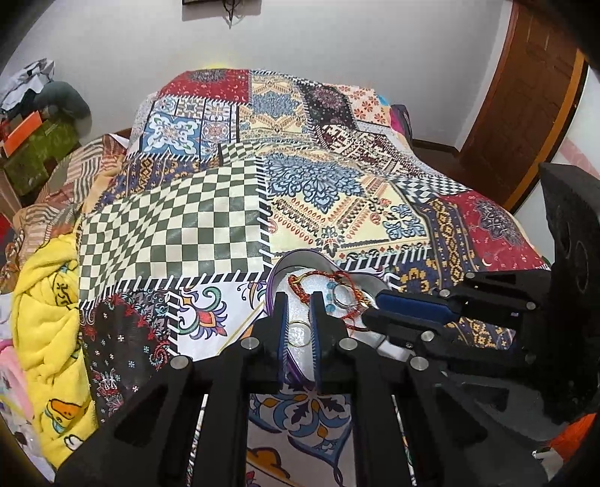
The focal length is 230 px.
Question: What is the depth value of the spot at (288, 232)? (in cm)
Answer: 21.4

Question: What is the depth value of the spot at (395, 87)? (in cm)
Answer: 124.8

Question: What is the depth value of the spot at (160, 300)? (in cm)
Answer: 16.2

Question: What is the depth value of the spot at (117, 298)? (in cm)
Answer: 14.8

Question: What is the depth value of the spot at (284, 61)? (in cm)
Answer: 101.6

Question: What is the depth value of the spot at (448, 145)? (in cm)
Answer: 176.6

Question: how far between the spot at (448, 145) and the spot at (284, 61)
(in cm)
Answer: 170.3

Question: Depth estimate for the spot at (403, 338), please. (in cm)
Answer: 11.4

